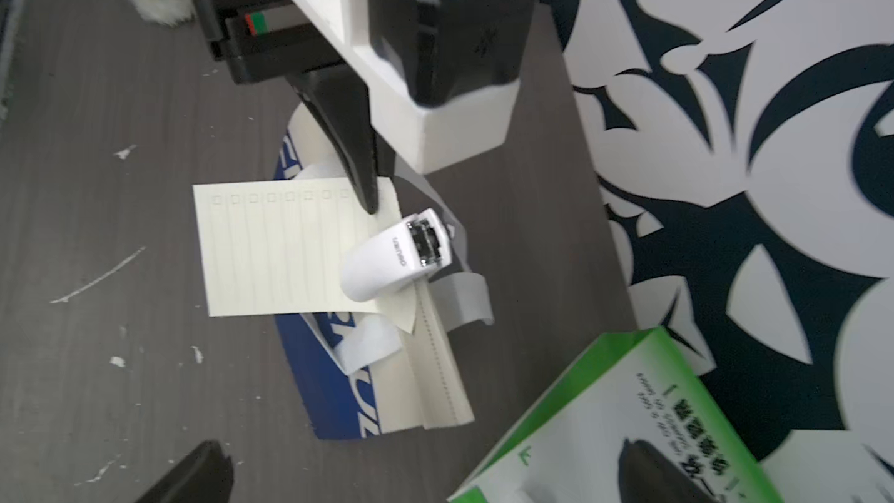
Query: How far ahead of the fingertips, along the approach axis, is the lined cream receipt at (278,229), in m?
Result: 0.145 m.
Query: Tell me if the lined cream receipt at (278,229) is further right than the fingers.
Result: No.
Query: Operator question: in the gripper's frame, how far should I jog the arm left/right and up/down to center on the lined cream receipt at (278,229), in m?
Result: Left by 0.091 m / down by 0.021 m.
